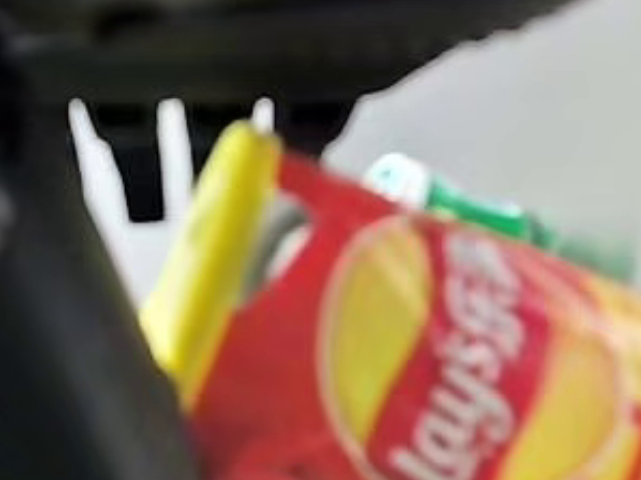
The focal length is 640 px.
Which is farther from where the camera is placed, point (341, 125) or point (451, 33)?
point (341, 125)

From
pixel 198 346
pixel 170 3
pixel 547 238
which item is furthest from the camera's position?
pixel 547 238

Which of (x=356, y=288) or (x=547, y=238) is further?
(x=547, y=238)

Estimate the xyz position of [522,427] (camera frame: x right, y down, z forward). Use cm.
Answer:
(3.1, 3.0, 10.9)

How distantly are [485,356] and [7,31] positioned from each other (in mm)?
85

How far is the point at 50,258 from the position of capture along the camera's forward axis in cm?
6.2

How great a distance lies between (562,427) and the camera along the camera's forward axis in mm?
111

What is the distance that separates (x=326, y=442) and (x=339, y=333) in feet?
0.055

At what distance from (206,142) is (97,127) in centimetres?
1.9

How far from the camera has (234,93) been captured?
0.076 m

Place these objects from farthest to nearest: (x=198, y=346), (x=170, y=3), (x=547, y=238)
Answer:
(x=547, y=238) > (x=198, y=346) > (x=170, y=3)

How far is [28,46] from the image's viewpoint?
0.191ft

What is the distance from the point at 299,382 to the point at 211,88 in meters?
0.048

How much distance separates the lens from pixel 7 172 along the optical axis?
5.7cm

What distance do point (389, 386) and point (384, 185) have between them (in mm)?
270

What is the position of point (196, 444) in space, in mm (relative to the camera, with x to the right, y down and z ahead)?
(-19, 31, 94)

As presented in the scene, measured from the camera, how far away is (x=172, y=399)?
0.076 meters

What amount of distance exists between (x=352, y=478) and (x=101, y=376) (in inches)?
1.98

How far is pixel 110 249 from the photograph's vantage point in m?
0.071

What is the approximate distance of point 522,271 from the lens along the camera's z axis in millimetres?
120

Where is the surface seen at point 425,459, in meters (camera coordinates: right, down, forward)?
(0.016, 0.034, 0.105)

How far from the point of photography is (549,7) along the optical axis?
3.01 inches
